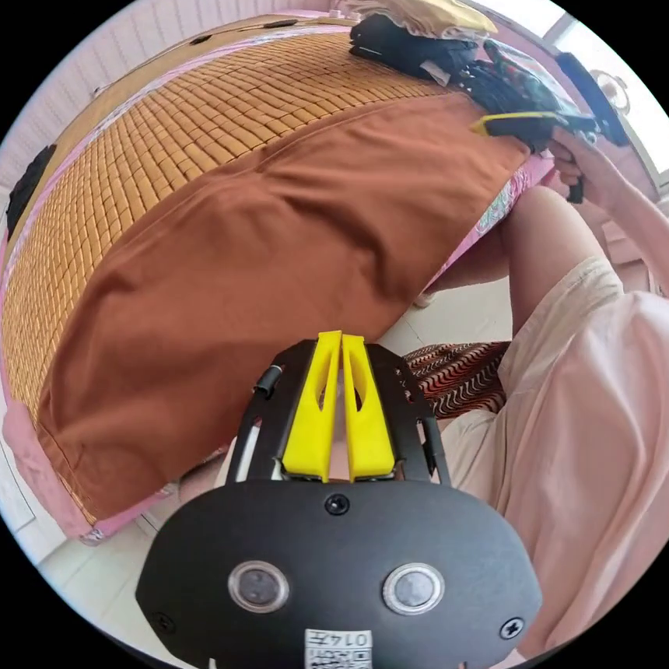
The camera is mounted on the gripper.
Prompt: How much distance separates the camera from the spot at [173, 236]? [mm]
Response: 202 mm

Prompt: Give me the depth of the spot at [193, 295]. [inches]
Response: 7.7 in

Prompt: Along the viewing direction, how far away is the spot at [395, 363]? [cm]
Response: 9.9 cm

